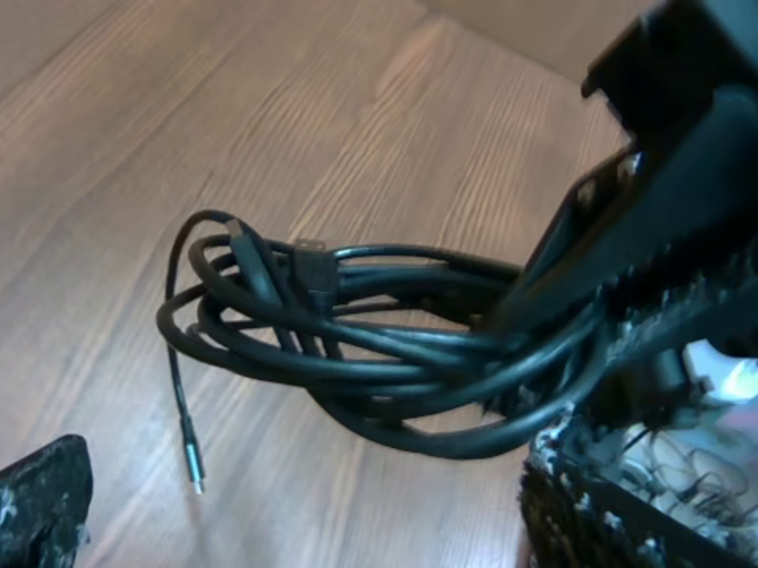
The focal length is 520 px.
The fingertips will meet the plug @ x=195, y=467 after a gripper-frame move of 11.0 cm to the left, 28.9 cm down and 28.0 cm forward.
